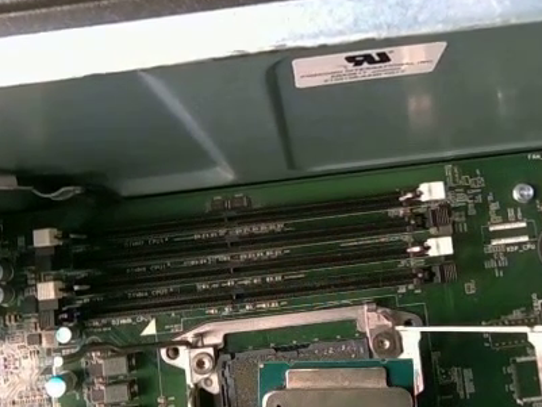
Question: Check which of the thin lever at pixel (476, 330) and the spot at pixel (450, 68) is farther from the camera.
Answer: the thin lever at pixel (476, 330)

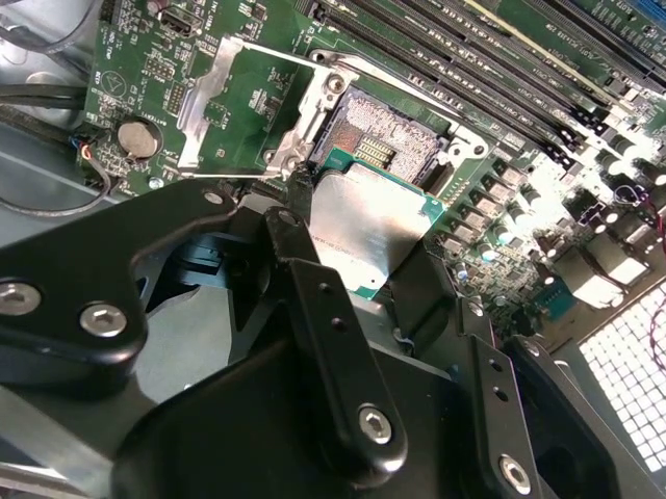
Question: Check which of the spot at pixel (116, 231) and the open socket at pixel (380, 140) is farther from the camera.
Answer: the open socket at pixel (380, 140)

